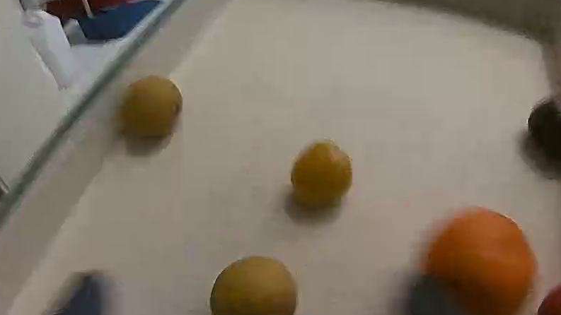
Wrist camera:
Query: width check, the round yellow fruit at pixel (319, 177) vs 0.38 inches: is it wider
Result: yes
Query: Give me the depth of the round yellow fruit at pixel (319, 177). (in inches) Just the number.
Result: 5.8
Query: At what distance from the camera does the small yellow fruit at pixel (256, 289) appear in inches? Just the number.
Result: 4.5
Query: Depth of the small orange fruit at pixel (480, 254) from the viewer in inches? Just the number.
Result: 4.1
